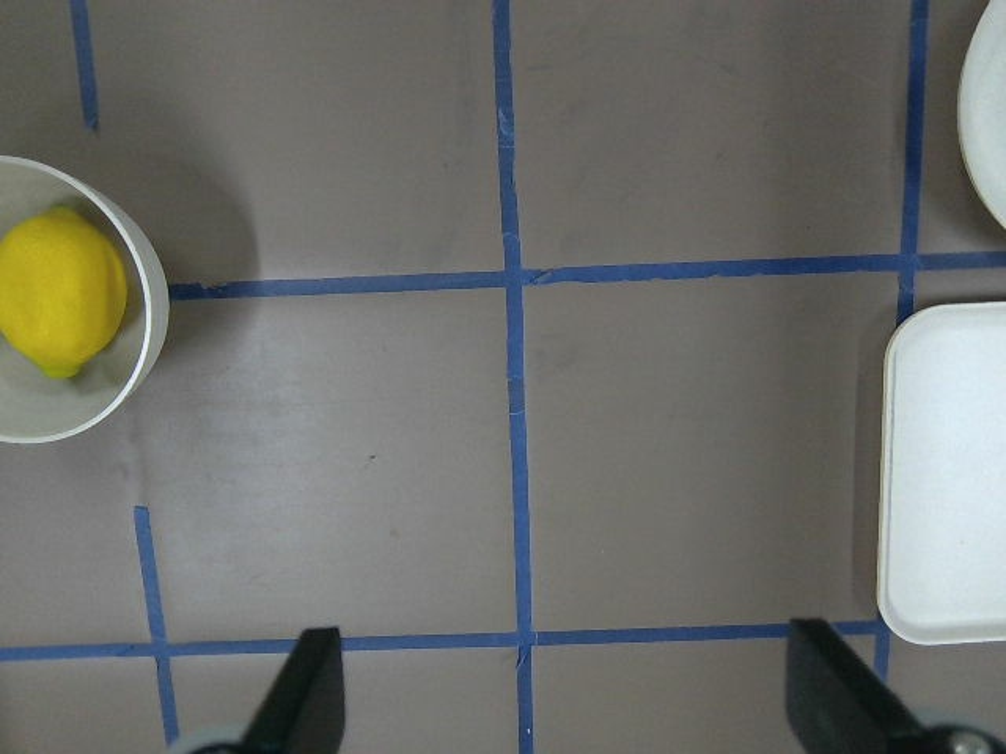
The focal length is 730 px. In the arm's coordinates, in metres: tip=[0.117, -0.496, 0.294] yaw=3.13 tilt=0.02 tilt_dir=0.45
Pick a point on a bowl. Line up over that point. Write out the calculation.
Bowl: at (43, 409)
Going straight down, the gripper lands at: (533, 412)
Offset right in the picture ~ -0.286 m
Offset up in the picture ~ 0.015 m
Picture right, in the arm's axes = (cos(yaw), sin(yaw)) = (cos(3.13), sin(3.13)) = (-1.000, 0.012)
Picture up, in the arm's axes = (-sin(yaw), cos(yaw)) = (-0.012, -1.000)
Move = offset right * picture right + offset up * picture up = -0.286 * (-1.000, 0.012) + 0.015 * (-0.012, -1.000) = (0.286, -0.018) m
New position = tip + move = (0.117, -0.496) + (0.286, -0.018) = (0.403, -0.514) m
Length of the move = sqrt(0.286**2 + (-0.018)**2) = 0.287 m
Lined up already (within 0.02 m)? 0.287 >= 0.02, so no
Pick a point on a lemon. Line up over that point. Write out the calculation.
Lemon: at (60, 267)
Going straight down, the gripper lands at: (533, 412)
Offset right in the picture ~ -0.252 m
Offset up in the picture ~ 0.094 m
Picture right, in the arm's axes = (cos(yaw), sin(yaw)) = (cos(3.13), sin(3.13)) = (-1.000, 0.012)
Picture up, in the arm's axes = (-sin(yaw), cos(yaw)) = (-0.012, -1.000)
Move = offset right * picture right + offset up * picture up = -0.252 * (-1.000, 0.012) + 0.094 * (-0.012, -1.000) = (0.251, -0.097) m
New position = tip + move = (0.117, -0.496) + (0.251, -0.097) = (0.368, -0.593) m
Length of the move = sqrt(0.251**2 + (-0.097)**2) = 0.269 m
Lined up already (within 0.02 m)? 0.269 >= 0.02, so no
